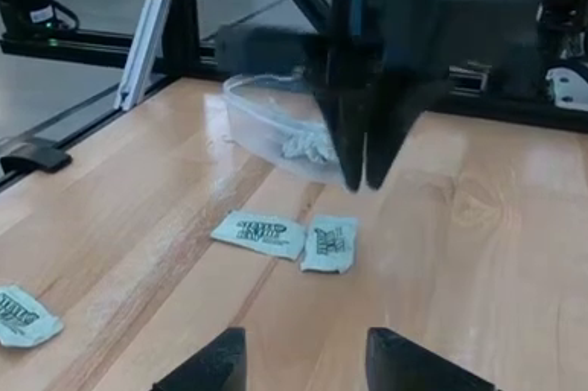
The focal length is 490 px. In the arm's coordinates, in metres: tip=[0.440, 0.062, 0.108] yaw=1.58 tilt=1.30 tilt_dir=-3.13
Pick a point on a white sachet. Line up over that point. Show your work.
White sachet: pixel (270, 235)
Spot straight below the gripper: below the image
Offset right in the image ≈ -0.002 m
Offset up in the image ≈ 0.201 m
Image right, in the arm's axes = (cos(yaw), sin(yaw)) = (cos(1.58), sin(1.58)) = (-0.009, 1.000)
Image up, in the arm's axes = (-sin(yaw), cos(yaw)) = (-1.000, -0.009)
Move = offset right × image right + offset up × image up = -0.002 × (-0.009, 1.000) + 0.201 × (-1.000, -0.009) = (-0.201, -0.004) m
Goal = tip + move = (0.440, 0.062) + (-0.201, -0.004) = (0.239, 0.058) m
Distance to move = √((-0.201)² + (-0.004)²) = 0.201 m
Already lined up (within 0.02 m)? 0.201 ≥ 0.02, so no
